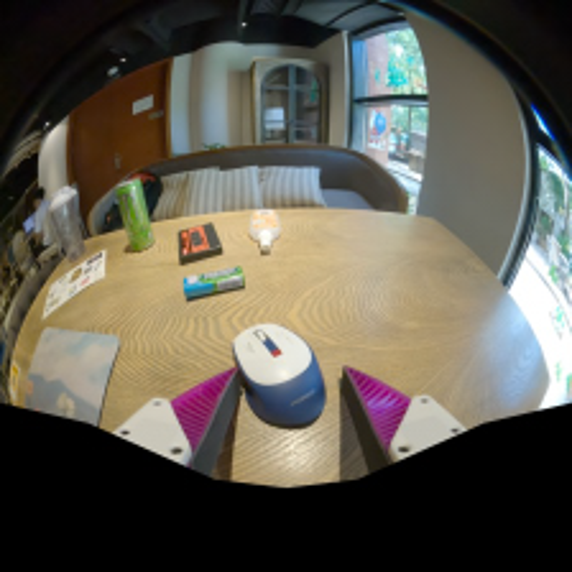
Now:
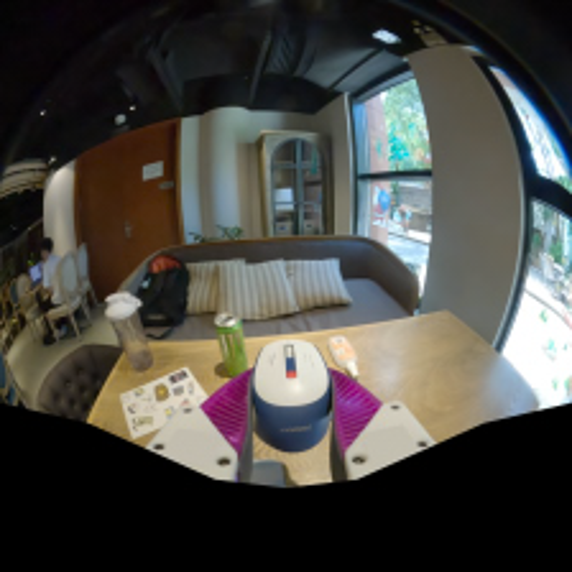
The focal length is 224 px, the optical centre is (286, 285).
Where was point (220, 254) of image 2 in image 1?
[194, 164]
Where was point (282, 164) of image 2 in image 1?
[273, 87]
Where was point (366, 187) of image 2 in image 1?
[362, 111]
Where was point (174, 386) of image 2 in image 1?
[87, 267]
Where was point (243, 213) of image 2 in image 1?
[233, 133]
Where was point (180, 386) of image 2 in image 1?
[91, 266]
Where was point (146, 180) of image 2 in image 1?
[136, 113]
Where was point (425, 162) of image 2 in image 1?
[422, 88]
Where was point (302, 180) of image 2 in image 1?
[296, 102]
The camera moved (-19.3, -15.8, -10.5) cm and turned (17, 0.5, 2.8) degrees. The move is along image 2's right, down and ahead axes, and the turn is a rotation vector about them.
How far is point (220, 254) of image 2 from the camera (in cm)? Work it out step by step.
Match in image 1: (194, 164)
Lens distortion: too large to triangulate
Estimated depth: about 151.1 cm
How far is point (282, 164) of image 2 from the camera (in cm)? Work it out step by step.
Match in image 1: (273, 87)
Lens distortion: too large to triangulate
Estimated depth: about 230.5 cm
